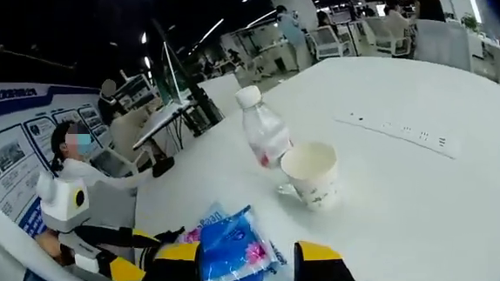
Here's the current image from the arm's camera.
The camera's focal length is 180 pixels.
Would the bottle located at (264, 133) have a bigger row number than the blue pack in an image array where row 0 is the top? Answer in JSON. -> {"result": "no"}
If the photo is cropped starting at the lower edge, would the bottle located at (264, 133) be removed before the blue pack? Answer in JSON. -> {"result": "no"}
